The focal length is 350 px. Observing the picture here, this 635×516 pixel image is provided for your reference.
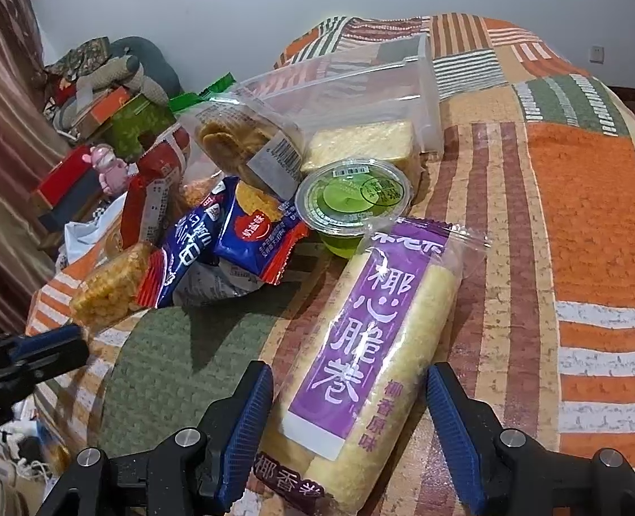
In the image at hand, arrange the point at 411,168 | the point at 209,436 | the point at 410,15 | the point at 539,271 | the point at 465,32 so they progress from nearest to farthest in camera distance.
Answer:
the point at 209,436
the point at 539,271
the point at 411,168
the point at 465,32
the point at 410,15

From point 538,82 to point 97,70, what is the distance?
1.990 m

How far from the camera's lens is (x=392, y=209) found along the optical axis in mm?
161

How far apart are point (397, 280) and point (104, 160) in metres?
1.218

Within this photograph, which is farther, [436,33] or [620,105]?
[436,33]

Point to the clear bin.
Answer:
(357, 86)

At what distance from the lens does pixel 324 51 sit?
61.2 cm

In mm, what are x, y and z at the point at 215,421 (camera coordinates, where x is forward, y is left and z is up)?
(82, 27, -42)

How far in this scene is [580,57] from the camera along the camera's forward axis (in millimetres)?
1102

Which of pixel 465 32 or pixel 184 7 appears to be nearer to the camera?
pixel 465 32

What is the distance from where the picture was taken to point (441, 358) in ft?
0.402

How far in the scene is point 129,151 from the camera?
4.797 ft

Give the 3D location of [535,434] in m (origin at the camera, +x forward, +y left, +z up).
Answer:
(0.087, -0.070, -0.057)

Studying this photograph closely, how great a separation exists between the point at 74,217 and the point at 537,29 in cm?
203.0

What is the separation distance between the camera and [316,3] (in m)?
1.266

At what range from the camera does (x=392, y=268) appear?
0.371 feet

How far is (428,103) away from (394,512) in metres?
0.235

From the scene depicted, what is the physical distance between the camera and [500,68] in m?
0.416
